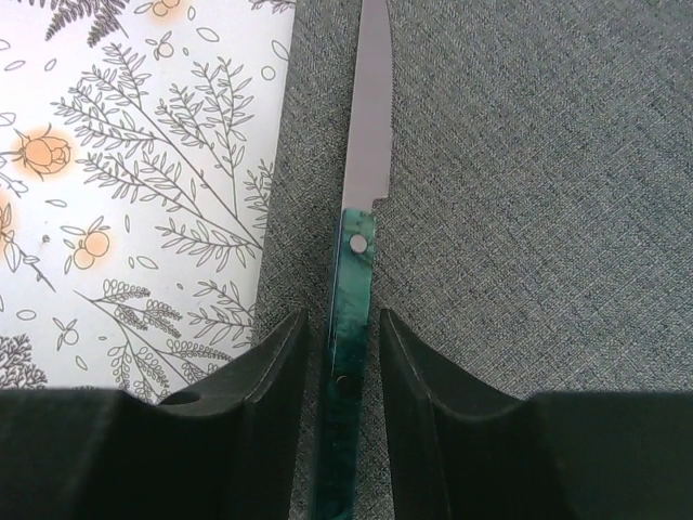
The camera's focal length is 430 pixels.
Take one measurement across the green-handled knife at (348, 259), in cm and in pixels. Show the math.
Actual size ≈ 1.3 cm
Opposite edges: (334, 258), (373, 262)
Size in pixels = √((373 − 334)² + (262 − 258)²) = 39 px
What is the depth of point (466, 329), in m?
0.156
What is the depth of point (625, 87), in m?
0.169
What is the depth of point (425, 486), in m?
0.070
